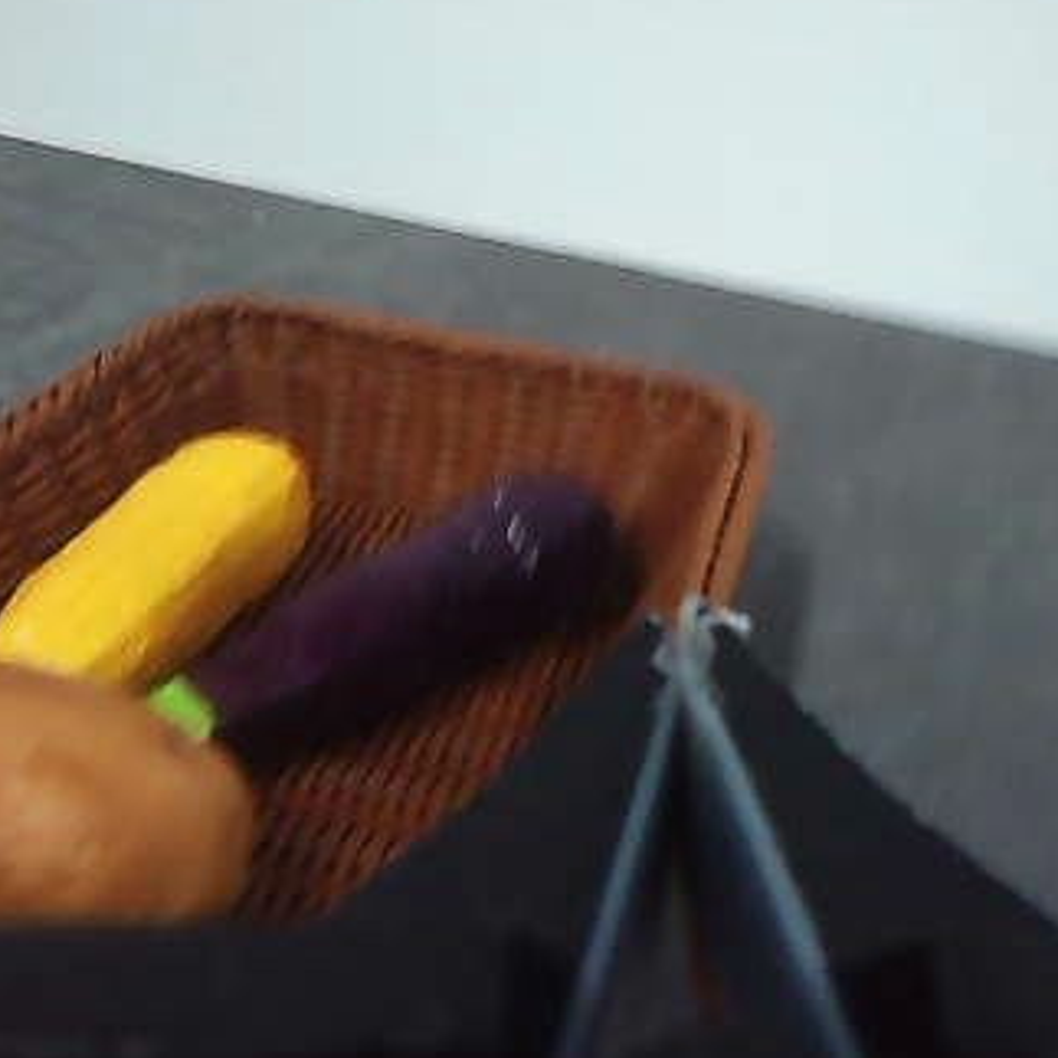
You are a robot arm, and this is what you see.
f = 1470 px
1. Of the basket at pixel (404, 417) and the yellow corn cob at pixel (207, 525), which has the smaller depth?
yellow corn cob
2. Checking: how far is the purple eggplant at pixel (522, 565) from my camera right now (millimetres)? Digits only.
386
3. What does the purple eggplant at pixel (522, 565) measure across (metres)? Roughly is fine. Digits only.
0.04
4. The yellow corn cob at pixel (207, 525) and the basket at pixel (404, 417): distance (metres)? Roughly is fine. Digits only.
0.11
